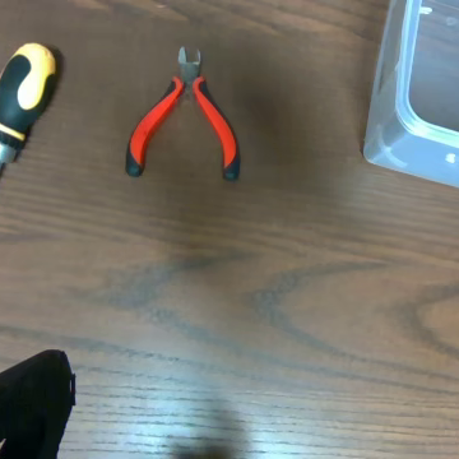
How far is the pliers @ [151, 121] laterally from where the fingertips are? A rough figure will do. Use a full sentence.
The off-center distance of the pliers @ [151, 121] from the gripper centerline is 4 inches to the left.
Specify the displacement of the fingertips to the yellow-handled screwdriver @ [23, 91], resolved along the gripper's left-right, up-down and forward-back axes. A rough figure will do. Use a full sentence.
Getting the fingertips onto the yellow-handled screwdriver @ [23, 91] requires moving 7 inches to the left, 1 inch up and 9 inches forward.
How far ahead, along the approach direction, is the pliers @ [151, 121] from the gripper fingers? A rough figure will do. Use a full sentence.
In the gripper's forward direction, the gap from the tips to the pliers @ [151, 121] measures 9 inches.
